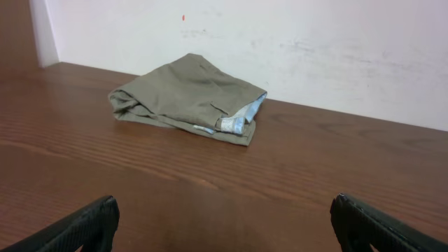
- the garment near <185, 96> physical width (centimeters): 26.2
